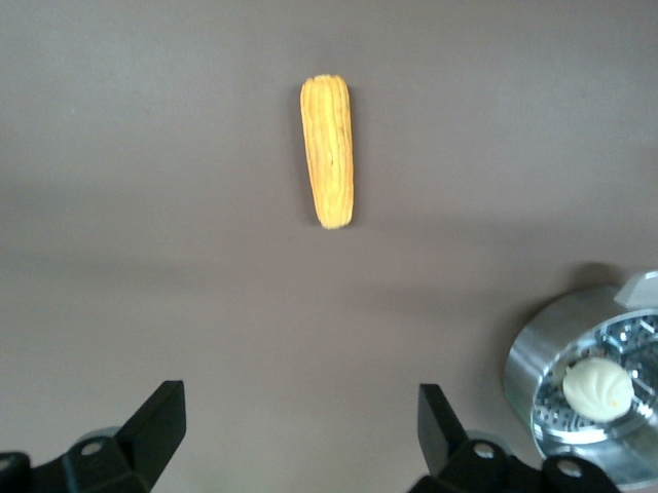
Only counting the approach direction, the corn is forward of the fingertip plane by 258 millimetres.
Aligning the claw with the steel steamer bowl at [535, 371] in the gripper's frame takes 248 millimetres to the right and 116 millimetres down.
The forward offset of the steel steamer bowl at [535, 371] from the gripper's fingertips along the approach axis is 278 millimetres.
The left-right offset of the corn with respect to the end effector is 11 millimetres to the right.
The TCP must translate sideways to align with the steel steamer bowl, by 248 millimetres to the right.
